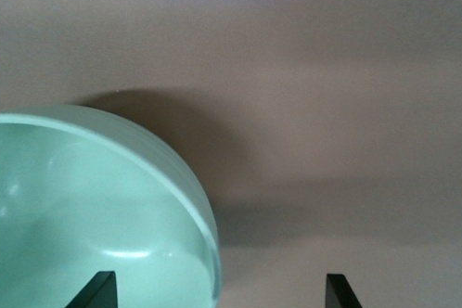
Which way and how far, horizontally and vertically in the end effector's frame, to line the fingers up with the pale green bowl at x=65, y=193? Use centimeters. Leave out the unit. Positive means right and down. [-8.9, -3.2]
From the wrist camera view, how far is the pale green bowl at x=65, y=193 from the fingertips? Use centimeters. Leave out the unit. 10.2
